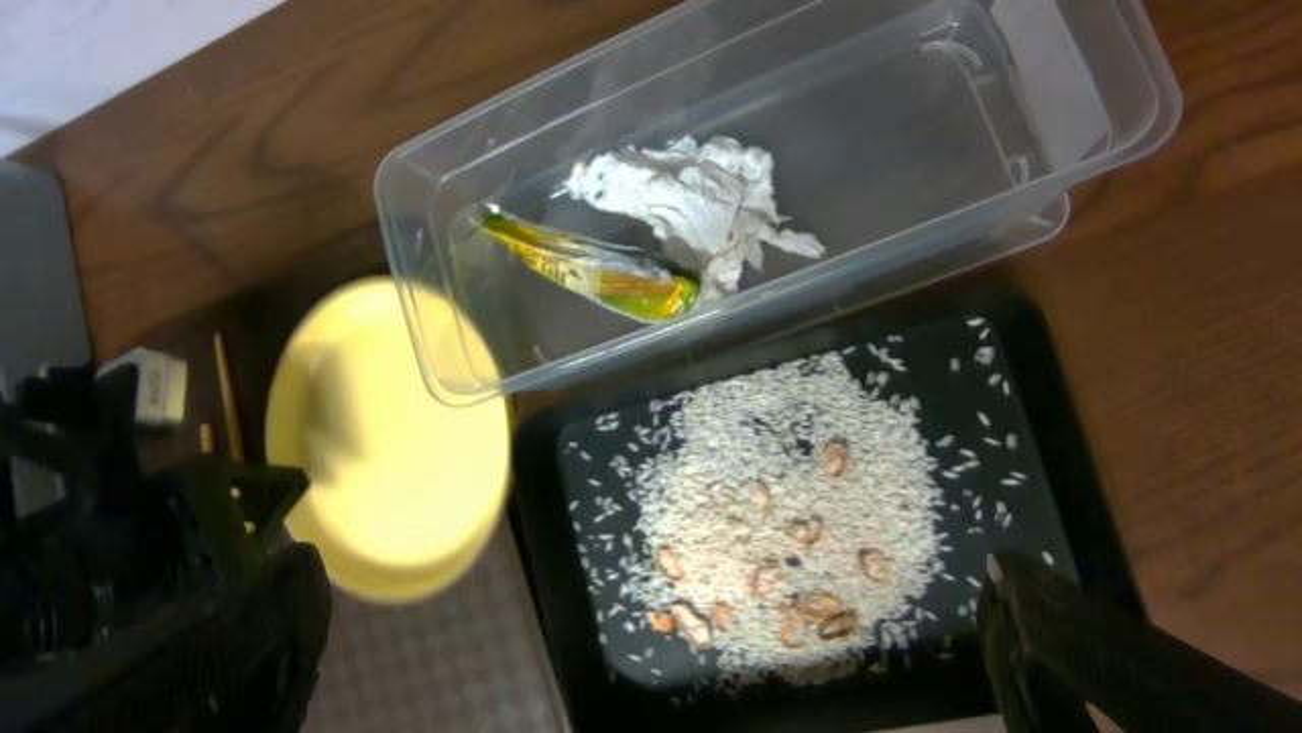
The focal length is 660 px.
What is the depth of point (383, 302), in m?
0.410
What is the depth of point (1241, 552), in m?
0.302
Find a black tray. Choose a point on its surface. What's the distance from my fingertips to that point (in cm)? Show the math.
Where the fingertips would meet: at (643, 606), depth ~ 9.5 cm
Black tray: at (928, 689), depth ~ 32.8 cm
Ahead = object depth - fingertip depth = 32.8 - 9.5 = 23.3 cm
Right of the fingertips ~ 14.2 cm
Down from the fingertips ~ 12.8 cm
Straight-line distance = sqrt(ahead**2 + right**2 + down**2) = sqrt(23.3**2 + 14.2**2 + 12.8**2) = 30.1 cm
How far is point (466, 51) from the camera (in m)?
0.426
